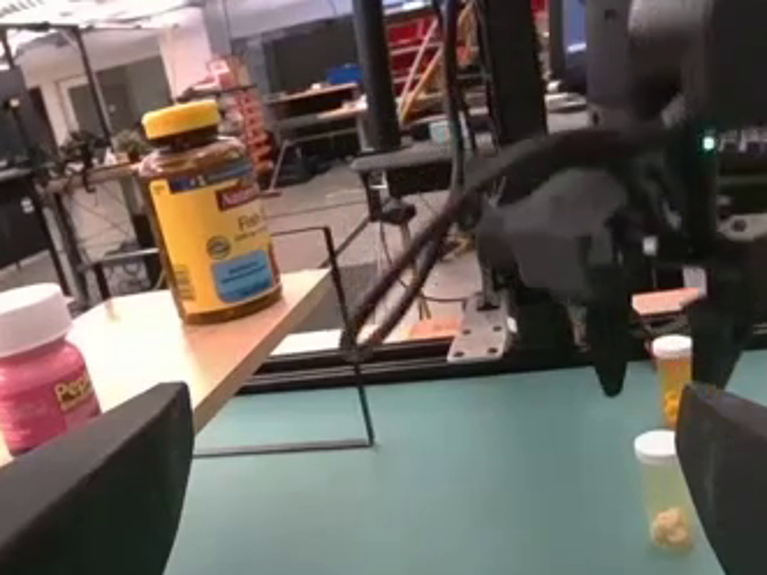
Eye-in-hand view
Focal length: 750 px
- Do you need to move left to be aligned with the pink vial seen at (17, 323)? Reply YES or NO.
= YES
- What's the depth to the pink vial seen at (17, 323), in millimetres? Just the number.
= 304
